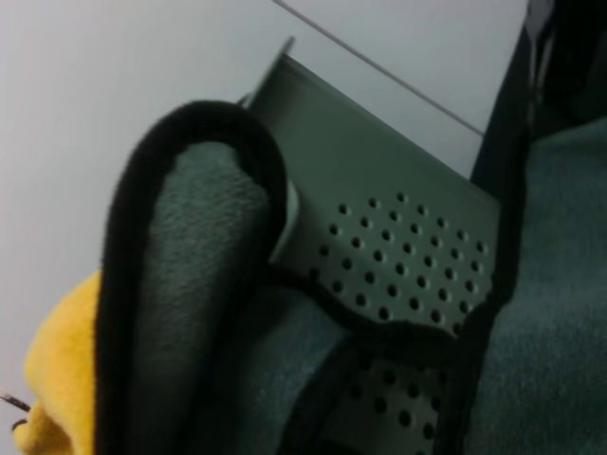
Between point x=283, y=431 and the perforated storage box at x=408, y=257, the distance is 9.1 cm.
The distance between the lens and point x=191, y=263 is 13.8 cm.
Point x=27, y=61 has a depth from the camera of 41.3 cm.
